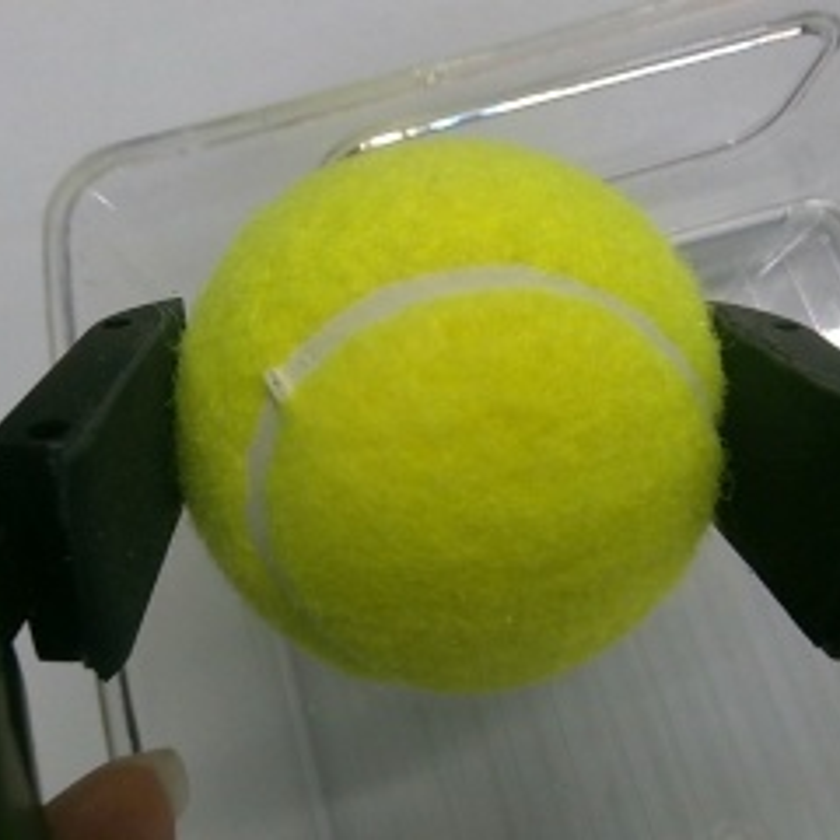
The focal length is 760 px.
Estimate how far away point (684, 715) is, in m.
0.147
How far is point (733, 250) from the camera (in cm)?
17.4
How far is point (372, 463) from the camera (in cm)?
8.0
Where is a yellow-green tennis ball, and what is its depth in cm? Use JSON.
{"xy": [449, 369], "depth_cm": 7.8}
